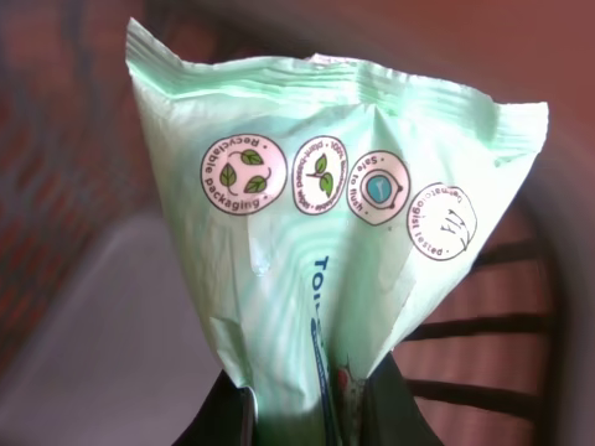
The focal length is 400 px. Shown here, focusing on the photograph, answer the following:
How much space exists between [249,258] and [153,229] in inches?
13.13

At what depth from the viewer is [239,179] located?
0.074 m

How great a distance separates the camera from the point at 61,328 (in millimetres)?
330

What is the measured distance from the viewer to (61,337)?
1.078 ft

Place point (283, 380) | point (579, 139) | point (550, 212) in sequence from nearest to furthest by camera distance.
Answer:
point (283, 380) < point (579, 139) < point (550, 212)

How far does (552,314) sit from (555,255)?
84mm

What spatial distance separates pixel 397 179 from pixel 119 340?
0.331 meters

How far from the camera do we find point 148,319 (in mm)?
354

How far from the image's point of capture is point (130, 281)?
1.180 feet

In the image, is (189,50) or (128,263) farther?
(189,50)

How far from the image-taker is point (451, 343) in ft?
1.502

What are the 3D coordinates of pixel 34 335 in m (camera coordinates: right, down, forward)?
(-0.208, 0.089, 0.316)

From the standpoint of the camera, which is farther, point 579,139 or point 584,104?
point 579,139

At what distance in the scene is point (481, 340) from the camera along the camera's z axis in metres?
0.469

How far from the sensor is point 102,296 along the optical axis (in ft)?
1.145

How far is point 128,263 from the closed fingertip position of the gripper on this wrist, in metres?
0.309

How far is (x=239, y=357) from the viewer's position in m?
0.069

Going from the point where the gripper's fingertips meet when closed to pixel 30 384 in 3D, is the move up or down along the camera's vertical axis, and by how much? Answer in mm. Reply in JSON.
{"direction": "down", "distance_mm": 91}

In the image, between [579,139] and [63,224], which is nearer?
[63,224]

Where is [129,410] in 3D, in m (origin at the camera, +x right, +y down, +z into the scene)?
(-0.137, 0.153, 0.326)

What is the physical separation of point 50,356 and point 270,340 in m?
0.329

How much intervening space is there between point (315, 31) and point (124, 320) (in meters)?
0.420

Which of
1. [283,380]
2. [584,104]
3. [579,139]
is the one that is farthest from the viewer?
[579,139]

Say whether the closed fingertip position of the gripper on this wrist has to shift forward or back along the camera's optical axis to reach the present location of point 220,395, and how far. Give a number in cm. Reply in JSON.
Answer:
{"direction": "back", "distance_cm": 3.0}

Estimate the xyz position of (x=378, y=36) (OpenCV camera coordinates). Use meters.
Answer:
(0.099, -0.226, 0.486)

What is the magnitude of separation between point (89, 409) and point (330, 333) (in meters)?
0.323

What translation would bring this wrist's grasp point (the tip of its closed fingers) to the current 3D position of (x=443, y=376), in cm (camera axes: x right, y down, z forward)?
(16.1, 13.5, 34.6)
